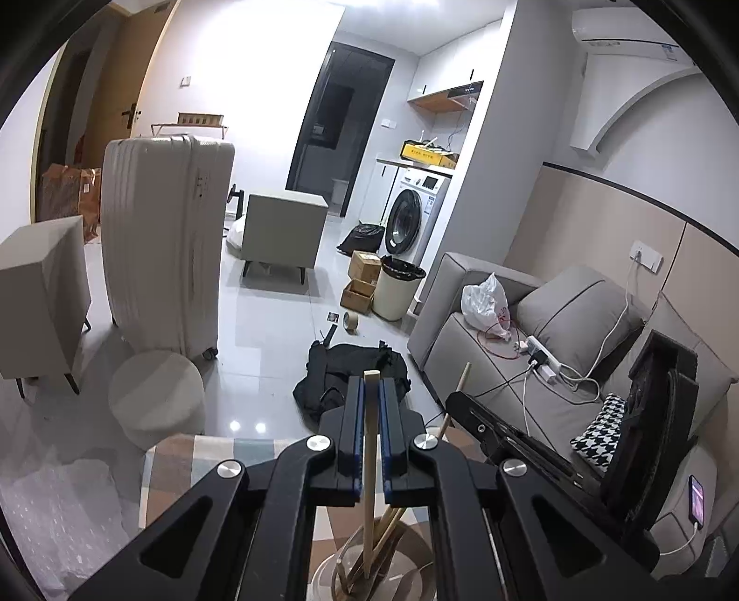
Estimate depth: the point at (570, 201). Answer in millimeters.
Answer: It's roughly 1236 millimeters from the lens.
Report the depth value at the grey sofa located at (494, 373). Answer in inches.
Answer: Its depth is about 30.5 inches.
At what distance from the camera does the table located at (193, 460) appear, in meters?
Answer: 0.305 meters.
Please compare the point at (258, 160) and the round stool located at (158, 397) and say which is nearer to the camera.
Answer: It looks like the round stool located at (158, 397) is nearer.
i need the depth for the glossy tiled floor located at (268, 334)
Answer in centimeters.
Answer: It's about 116.6 centimeters away.
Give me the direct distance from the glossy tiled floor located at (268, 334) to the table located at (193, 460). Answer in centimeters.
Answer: Roughly 88.4 centimeters.
